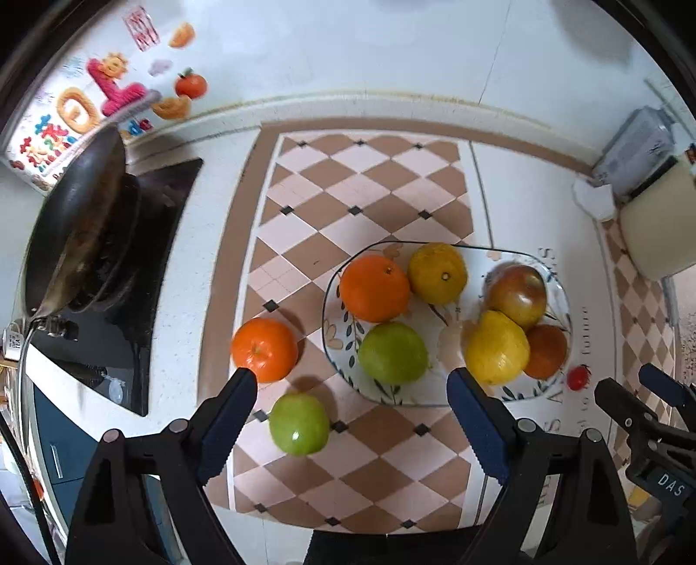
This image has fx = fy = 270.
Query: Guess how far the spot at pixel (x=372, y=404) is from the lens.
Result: 25.0 centimeters
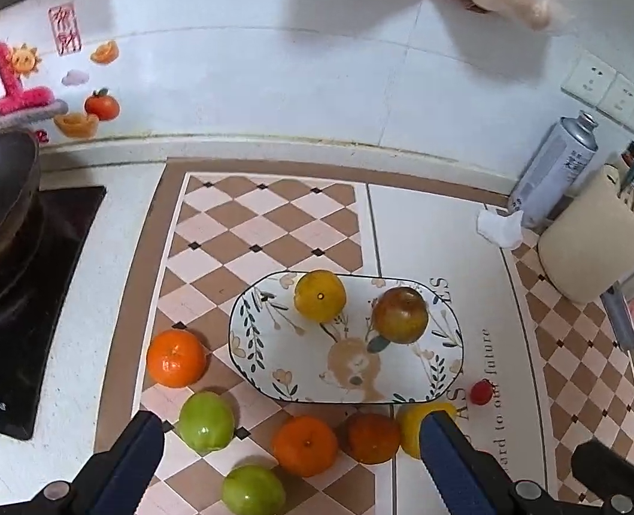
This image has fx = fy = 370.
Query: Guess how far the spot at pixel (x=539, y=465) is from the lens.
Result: 36.0 centimeters
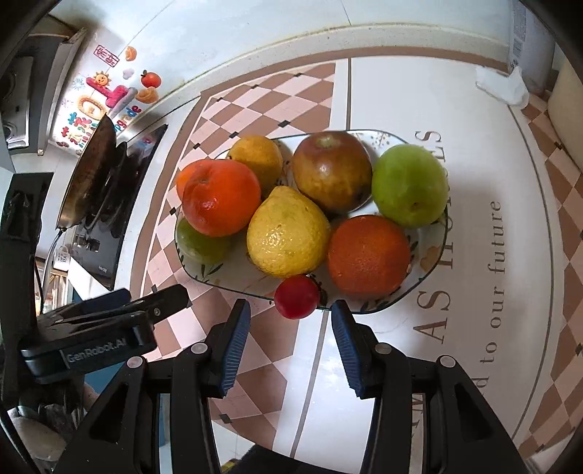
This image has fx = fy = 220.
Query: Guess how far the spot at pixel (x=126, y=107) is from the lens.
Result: 42.6 centimeters
